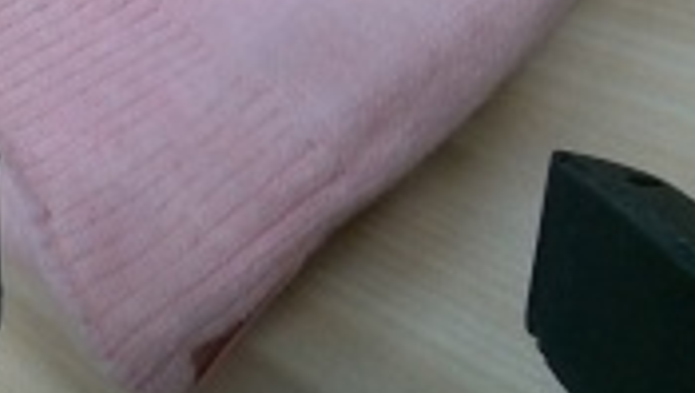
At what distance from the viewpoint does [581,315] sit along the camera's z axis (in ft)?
0.315

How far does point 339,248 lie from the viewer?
0.153 m

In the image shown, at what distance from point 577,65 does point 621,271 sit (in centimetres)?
8.5

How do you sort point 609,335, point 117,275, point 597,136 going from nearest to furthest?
point 609,335 < point 117,275 < point 597,136

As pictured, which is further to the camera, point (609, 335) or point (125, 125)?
point (125, 125)

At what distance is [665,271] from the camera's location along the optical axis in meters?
0.083

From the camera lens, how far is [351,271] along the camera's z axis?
0.496 feet

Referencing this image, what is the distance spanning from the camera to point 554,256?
101mm

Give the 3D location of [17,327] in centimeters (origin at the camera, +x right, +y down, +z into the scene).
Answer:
(-6.0, 2.4, 15.1)

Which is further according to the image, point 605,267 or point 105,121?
point 105,121

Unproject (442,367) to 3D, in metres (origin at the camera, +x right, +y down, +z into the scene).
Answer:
(0.014, 0.027, 0.144)

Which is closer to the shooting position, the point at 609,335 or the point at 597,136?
the point at 609,335

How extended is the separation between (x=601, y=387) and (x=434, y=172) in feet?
0.231

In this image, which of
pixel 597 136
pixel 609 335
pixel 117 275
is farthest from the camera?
pixel 597 136

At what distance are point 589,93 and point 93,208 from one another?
90 mm

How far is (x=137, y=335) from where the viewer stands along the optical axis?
12.9 centimetres

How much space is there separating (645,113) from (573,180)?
71 mm

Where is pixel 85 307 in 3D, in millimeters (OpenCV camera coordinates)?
(-40, 17, 129)

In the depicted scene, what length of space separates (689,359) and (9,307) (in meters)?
0.116

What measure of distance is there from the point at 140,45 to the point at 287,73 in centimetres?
3.0

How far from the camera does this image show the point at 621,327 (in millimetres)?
89

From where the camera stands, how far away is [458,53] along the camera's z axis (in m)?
0.142

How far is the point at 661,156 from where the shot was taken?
0.514 ft
